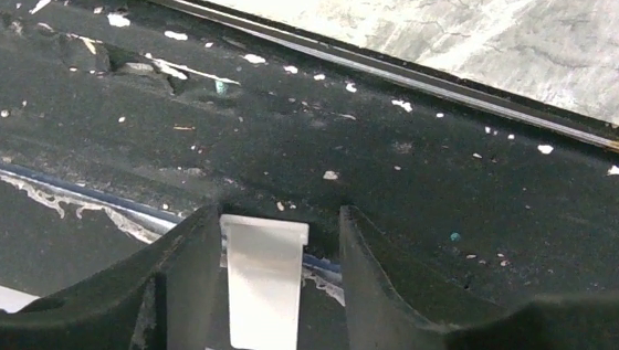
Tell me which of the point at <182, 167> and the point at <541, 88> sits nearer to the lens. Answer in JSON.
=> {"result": "point at <541, 88>"}
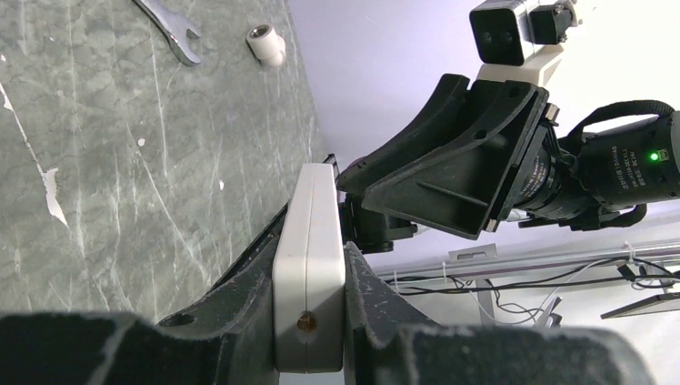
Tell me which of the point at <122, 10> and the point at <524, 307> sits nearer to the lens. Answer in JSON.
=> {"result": "point at <122, 10>"}
